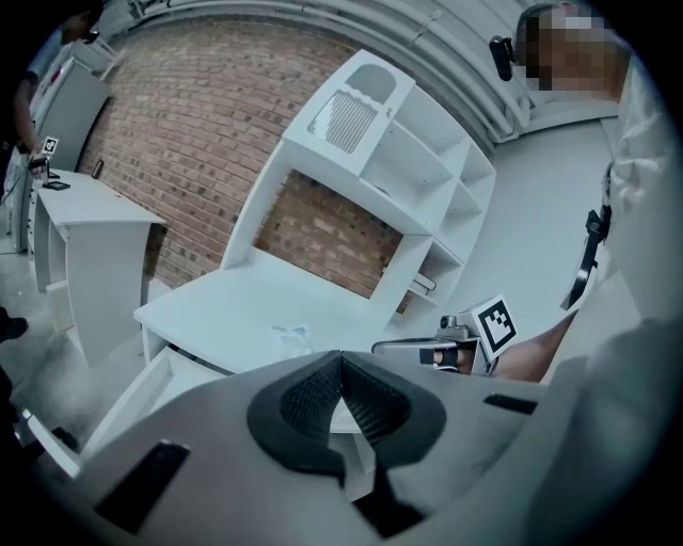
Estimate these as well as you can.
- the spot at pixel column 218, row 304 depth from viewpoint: 33.8 cm.
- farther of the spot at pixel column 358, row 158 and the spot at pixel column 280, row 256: The spot at pixel column 280, row 256.
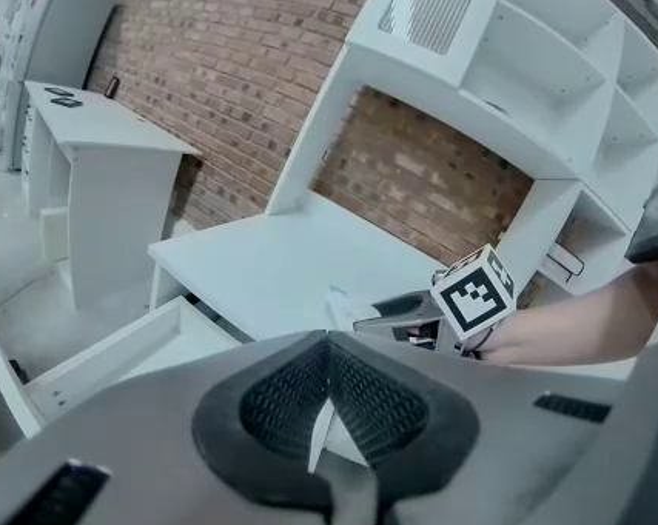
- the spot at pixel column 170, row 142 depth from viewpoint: 81.9 cm.
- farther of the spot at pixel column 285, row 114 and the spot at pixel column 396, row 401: The spot at pixel column 285, row 114.
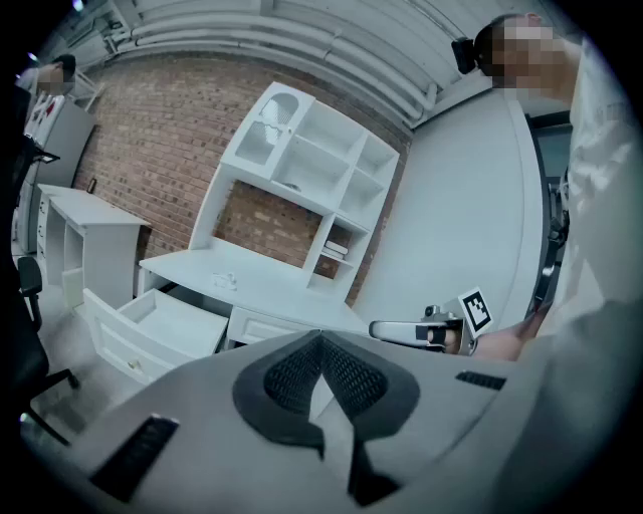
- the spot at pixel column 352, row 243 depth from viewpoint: 112.6 cm.
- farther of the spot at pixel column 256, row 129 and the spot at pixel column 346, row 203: The spot at pixel column 346, row 203.
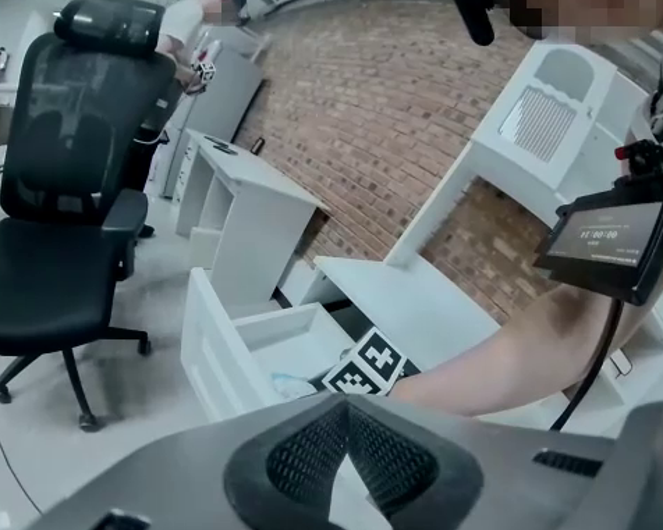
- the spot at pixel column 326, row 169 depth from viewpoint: 128.7 cm.
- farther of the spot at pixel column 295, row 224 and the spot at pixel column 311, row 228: The spot at pixel column 311, row 228.
